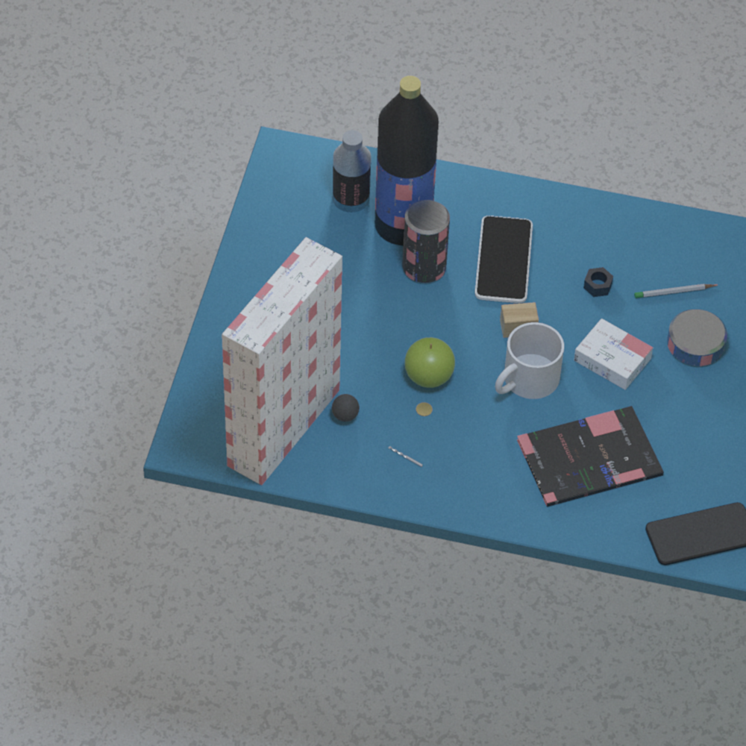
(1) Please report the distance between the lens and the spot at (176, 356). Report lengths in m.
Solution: I'd estimate 4.73 m.
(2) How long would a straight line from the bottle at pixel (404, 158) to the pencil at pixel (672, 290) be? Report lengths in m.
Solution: Best guess: 0.46 m.
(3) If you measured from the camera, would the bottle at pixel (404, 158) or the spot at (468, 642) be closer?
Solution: The bottle at pixel (404, 158) is nearer.
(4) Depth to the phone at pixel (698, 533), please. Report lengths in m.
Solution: That's 3.59 m.
